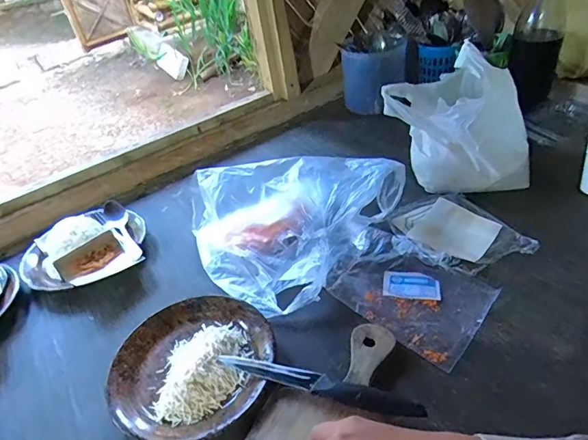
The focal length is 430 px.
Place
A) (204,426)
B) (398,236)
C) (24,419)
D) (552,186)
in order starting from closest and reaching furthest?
1. (204,426)
2. (24,419)
3. (398,236)
4. (552,186)

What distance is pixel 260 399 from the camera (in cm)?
43.2

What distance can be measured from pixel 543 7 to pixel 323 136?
0.47 metres

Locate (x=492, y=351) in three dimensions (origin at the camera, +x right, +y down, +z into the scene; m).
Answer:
(0.221, 0.146, 0.473)

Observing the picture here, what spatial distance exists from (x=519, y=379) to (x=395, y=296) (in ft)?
0.52

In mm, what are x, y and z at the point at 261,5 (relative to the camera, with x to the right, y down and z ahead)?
(-65, -426, 846)

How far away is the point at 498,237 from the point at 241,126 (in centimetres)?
57.0

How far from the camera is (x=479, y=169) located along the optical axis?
657mm

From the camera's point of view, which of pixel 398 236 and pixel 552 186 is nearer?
pixel 398 236

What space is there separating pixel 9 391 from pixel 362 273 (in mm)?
459

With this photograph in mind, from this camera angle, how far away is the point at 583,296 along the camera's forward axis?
0.52 metres

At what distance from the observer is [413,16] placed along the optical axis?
2.974 feet

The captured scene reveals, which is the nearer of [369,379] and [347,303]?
[369,379]

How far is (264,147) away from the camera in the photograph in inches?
36.06

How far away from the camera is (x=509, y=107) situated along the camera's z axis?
0.63 m

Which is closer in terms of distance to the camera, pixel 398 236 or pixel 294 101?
pixel 398 236

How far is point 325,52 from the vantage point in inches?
40.64

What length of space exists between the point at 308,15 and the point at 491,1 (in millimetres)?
389

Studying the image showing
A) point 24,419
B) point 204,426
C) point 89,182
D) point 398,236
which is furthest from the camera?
point 89,182

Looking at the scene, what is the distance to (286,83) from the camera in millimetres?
934

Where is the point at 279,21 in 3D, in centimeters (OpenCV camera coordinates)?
(-2.9, -39.7, 85.1)

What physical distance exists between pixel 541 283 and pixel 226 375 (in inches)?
15.79

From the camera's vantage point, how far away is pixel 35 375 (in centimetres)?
52.5
